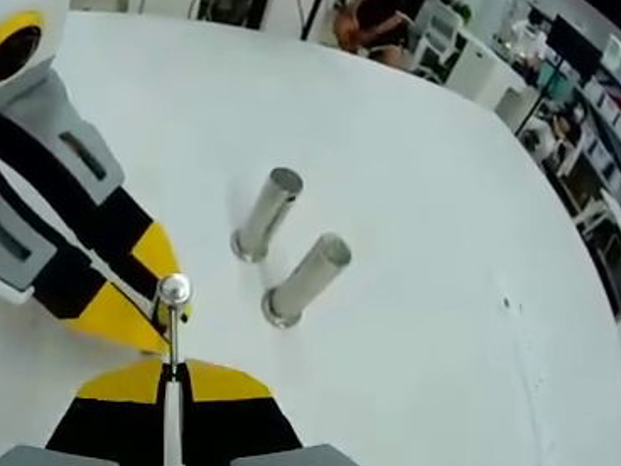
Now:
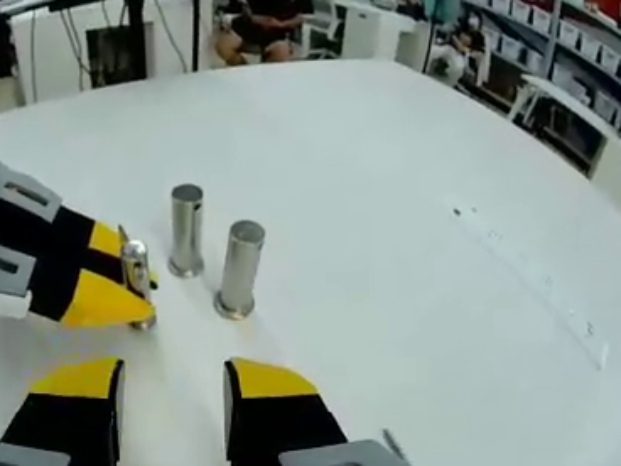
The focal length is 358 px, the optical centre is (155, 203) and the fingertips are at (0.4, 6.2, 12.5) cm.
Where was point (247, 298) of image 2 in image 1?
[296, 310]
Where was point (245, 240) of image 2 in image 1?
[330, 259]
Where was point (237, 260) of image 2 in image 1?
[309, 273]
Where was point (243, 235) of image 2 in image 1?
[331, 254]
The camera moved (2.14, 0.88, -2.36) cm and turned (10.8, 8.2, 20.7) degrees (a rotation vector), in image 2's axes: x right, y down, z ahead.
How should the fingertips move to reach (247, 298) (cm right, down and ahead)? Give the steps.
In image 1: (296, 310)
Lens distortion: too large to triangulate
Depth ≈ 20.6 cm
Right of the camera ≈ 5.5 cm
Down from the camera ≈ 5.7 cm
From the fingertips = (right, down, depth) - fingertips = (5.5, 5.7, 20.6) - (0.4, 6.2, 12.5) = (5.1, -0.5, 8.1) cm
Between the fingers? no
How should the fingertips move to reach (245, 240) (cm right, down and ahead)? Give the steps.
In image 1: (330, 259)
Lens distortion: too large to triangulate
Depth ≈ 17.9 cm
Right of the camera = (x - centre x) × depth / focal length = (245 - 155) × 17.9 / 358 = 4.5 cm
Down from the camera = (y - centre y) × depth / focal length = (240 - 203) × 17.9 / 358 = 1.8 cm
From the fingertips = (right, down, depth) - fingertips = (4.5, 1.8, 17.9) - (0.4, 6.2, 12.5) = (4.1, -4.4, 5.4) cm
Between the fingers? no
